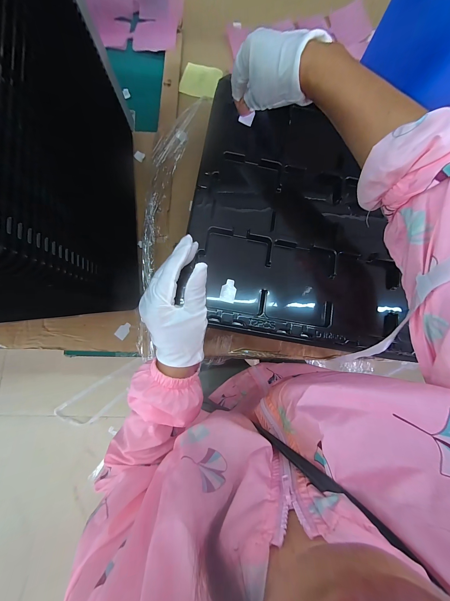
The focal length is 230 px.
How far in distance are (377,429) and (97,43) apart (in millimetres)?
558

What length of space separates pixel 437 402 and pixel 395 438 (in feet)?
0.134

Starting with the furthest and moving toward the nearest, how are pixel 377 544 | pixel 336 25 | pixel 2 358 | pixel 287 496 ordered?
pixel 2 358
pixel 336 25
pixel 287 496
pixel 377 544

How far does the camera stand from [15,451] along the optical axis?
1.073 metres

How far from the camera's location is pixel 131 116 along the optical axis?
1.413 feet

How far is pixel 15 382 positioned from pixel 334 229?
4.822 ft

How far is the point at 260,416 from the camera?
12.16 inches

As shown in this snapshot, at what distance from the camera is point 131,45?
1.539ft

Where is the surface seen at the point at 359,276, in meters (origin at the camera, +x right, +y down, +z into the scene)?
(0.193, -0.034, 0.324)

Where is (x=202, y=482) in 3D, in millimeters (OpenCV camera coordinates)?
(-20, 165, 206)

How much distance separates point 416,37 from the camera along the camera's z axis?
316 mm

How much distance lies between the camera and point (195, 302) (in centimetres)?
23.2

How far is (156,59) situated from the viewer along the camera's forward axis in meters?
0.479

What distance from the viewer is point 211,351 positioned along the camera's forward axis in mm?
377

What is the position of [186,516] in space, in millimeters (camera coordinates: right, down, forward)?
(-29, 165, 173)

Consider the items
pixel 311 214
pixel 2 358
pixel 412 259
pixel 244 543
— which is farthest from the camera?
pixel 2 358

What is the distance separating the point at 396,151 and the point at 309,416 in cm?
24.4

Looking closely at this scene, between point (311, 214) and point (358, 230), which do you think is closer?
point (358, 230)

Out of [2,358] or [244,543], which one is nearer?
[244,543]

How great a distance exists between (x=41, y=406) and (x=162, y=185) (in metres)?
1.368

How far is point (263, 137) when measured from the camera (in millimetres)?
346

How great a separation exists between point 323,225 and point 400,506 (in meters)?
0.335

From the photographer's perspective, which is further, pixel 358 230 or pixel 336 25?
pixel 336 25
